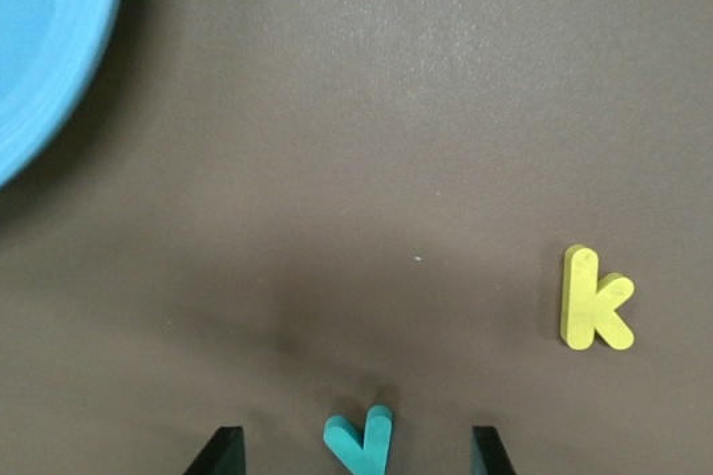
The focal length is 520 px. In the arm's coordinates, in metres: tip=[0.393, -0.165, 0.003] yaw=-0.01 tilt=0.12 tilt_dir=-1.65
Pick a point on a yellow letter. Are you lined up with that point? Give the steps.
Yellow letter: at (590, 300)
Going straight down, the gripper lands at: (358, 433)
Error right in the picture ≈ 0.076 m
Error up in the picture ≈ 0.046 m
Picture right, in the arm's axes = (cos(yaw), sin(yaw)) = (cos(-0.01), sin(-0.01)) = (1.000, -0.010)
Picture up, in the arm's axes = (-sin(yaw), cos(yaw)) = (0.010, 1.000)
Move = error right × picture right + error up × picture up = 0.076 × (1.000, -0.010) + 0.046 × (0.010, 1.000) = (0.076, 0.045) m
Goal = tip + move = (0.393, -0.165) + (0.076, 0.045) = (0.469, -0.120) m
Length of the move = √(0.076² + 0.045²) = 0.088 m
Lined up (within 0.02 m)? 0.088 ≥ 0.02, so no
